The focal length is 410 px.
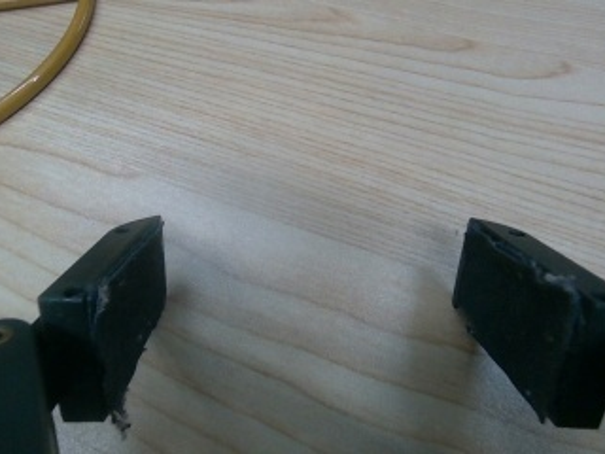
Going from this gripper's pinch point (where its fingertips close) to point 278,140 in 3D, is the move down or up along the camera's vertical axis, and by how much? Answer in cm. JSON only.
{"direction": "up", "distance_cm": 3.7}

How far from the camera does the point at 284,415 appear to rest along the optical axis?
0.10 metres

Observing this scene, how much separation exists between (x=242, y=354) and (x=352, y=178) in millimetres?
68

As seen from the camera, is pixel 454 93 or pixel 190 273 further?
pixel 454 93

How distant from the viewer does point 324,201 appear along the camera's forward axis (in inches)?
5.34

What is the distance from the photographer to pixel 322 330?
0.12 meters

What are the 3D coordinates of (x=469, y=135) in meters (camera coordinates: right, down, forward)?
(0.060, -0.033, 0.152)

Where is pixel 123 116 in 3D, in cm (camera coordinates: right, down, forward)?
(-6.7, -4.1, 14.9)

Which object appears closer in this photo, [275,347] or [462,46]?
[275,347]

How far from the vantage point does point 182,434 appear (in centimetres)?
10.1

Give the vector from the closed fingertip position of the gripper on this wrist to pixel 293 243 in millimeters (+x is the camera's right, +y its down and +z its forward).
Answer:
(-3, -1, 15)

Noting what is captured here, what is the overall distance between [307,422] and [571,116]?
14.5 centimetres

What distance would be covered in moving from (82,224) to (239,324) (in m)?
0.06

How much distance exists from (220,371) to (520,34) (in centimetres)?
18.1

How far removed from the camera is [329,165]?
5.62 inches

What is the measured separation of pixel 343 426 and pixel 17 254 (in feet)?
0.35

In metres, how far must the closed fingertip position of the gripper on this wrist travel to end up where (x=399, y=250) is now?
0.03

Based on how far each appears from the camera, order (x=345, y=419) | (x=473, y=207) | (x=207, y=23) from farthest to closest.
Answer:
(x=207, y=23), (x=473, y=207), (x=345, y=419)

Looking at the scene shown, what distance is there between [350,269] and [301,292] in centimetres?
1.7

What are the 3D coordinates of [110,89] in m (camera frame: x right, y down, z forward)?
(-0.075, -0.054, 0.155)

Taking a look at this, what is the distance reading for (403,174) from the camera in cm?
14.2

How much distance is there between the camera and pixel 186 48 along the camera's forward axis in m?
0.17

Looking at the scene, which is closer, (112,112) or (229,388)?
(229,388)

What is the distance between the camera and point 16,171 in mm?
135

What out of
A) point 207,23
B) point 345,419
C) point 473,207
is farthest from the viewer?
point 207,23

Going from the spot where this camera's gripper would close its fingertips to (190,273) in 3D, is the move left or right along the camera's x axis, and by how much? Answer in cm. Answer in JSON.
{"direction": "left", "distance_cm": 3.3}

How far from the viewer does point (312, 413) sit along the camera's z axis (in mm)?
105
